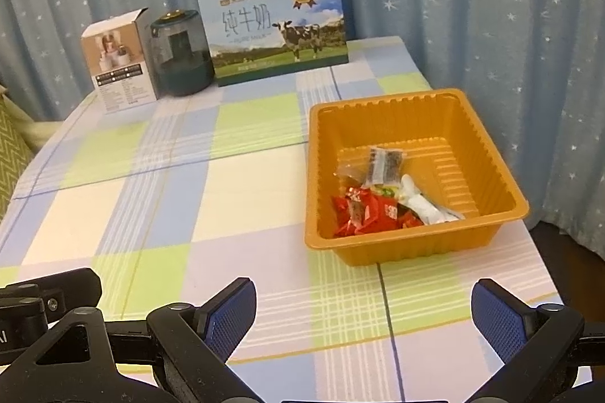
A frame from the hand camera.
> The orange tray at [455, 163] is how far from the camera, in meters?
Approx. 0.564 meters.
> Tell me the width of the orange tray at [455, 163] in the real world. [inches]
Approx. 8.5 inches.
